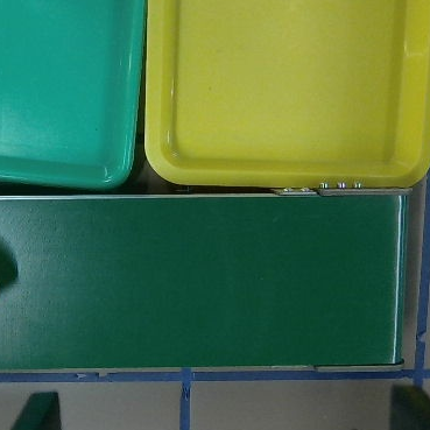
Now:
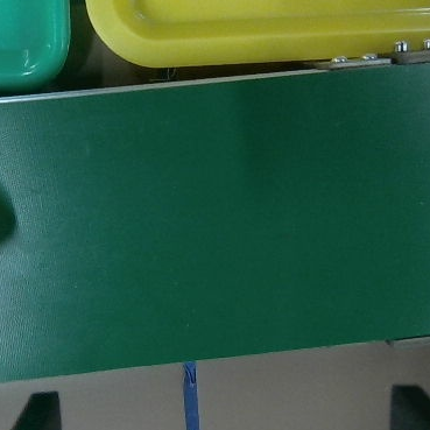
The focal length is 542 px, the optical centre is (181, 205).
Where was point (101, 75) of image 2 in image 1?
[147, 185]
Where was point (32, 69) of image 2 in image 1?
[109, 179]
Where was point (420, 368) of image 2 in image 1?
[349, 404]
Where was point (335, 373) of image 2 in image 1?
[287, 401]
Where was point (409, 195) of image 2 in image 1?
[326, 273]
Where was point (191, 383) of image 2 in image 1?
[186, 398]
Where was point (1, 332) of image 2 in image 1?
[72, 336]
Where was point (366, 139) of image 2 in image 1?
[300, 237]
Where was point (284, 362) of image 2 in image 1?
[252, 389]
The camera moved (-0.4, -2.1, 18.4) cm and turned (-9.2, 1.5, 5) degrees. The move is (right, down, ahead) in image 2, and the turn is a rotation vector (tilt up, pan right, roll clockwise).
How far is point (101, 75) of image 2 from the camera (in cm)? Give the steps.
In image 1: (147, 185)
Lens distortion: small
Without the rotation = (147, 185) rotated by (9.2, -1.5, -5) degrees = (126, 100)
Disparity in x = 126 - 101 = 25 px
Pixels from centre = 126 - 181 = -55 px
Depth = (focal length · move right - pixels from centre · move ahead) / disparity = (542 · (-0.4) - (-55) · 18.4) / 25 = (-216.8 - (-1012)) / 25 = 795.2 / 25 = 31.8 cm
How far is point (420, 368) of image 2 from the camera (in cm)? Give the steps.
In image 1: (349, 404)
Lens distortion: small
Without the rotation = (349, 404) rotated by (9.2, -1.5, -5) degrees = (339, 295)
Disparity in x = 339 - 420 = -81 px
Pixels from centre = 339 - 181 = 158 px
Depth = (focal length · move right - pixels from centre · move ahead) / disparity = (542 · (-0.4) - 158 · 18.4) / (-81) = (-216.8 - 2907.2) / (-81) = -3124 / (-81) = 38.6 cm
